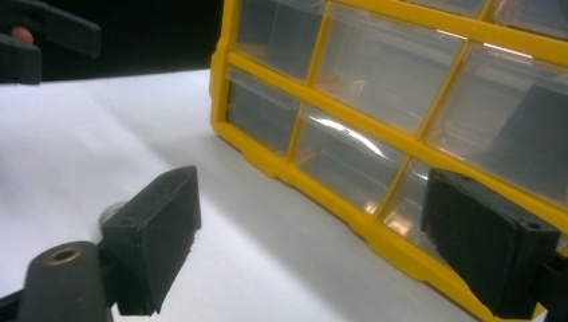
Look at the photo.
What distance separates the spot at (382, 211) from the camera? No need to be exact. 29 cm
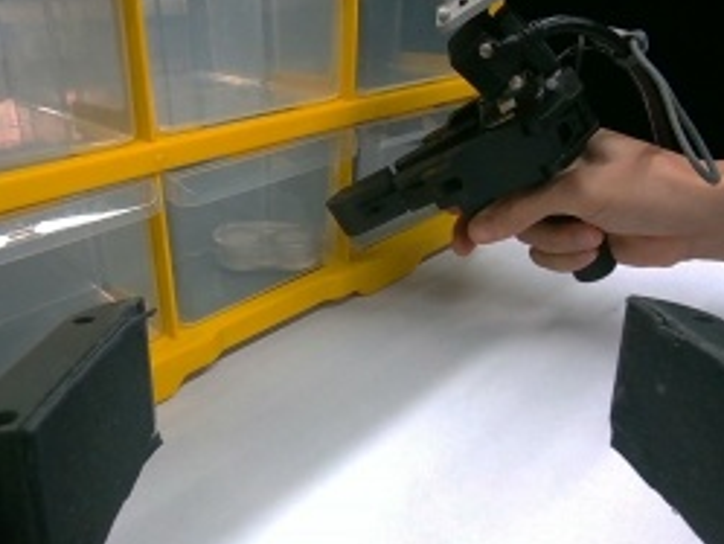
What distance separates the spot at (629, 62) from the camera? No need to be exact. 28 cm
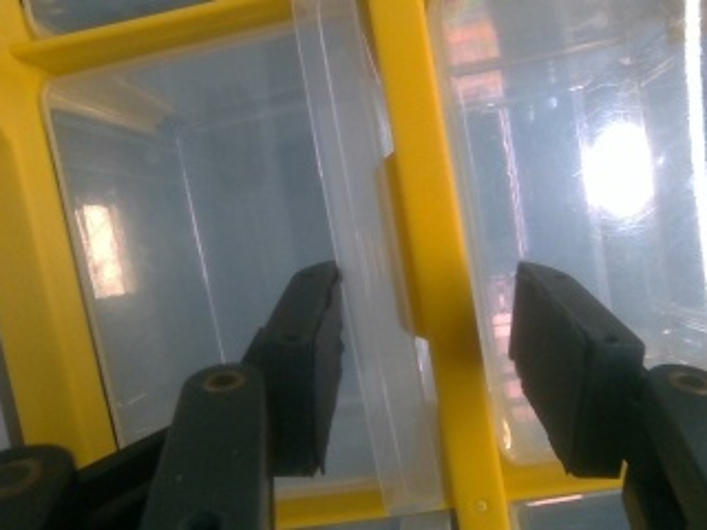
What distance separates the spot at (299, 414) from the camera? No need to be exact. 7 cm
